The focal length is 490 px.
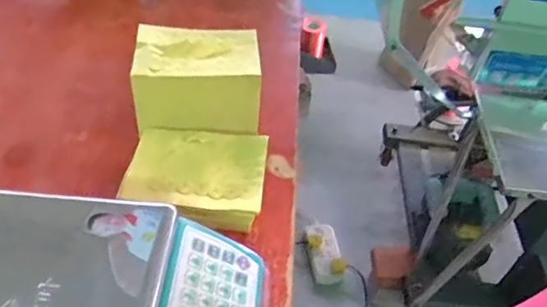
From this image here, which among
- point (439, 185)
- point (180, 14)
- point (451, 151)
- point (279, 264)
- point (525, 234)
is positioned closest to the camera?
point (279, 264)

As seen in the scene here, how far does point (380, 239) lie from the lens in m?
1.68

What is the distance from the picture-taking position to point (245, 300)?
1.570ft

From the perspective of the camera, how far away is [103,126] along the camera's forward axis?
674 mm

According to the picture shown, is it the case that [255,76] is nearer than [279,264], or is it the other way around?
[279,264]

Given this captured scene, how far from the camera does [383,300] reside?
4.842ft

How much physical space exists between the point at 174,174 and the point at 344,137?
60.96 inches

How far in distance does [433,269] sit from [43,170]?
1.02 m

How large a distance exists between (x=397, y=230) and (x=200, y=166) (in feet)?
4.01

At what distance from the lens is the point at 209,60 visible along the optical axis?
0.62 m

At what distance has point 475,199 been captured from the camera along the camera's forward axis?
4.191 ft

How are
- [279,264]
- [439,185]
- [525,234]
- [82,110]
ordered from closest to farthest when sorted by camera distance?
[279,264] < [82,110] < [525,234] < [439,185]

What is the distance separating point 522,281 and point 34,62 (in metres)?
1.20

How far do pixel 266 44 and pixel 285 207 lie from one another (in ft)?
1.23

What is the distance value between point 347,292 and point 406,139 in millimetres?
536

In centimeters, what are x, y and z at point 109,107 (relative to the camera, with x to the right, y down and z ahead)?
(-23.3, -6.5, 69.9)

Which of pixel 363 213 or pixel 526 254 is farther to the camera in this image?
pixel 363 213

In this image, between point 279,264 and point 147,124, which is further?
point 147,124

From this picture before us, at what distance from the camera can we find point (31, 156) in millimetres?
625

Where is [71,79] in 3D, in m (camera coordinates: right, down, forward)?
(-0.308, -0.113, 0.751)

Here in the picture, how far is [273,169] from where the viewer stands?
648 mm

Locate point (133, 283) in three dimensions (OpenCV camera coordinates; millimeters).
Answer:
(-119, 110, 417)

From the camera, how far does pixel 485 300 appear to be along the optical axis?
123.7 centimetres
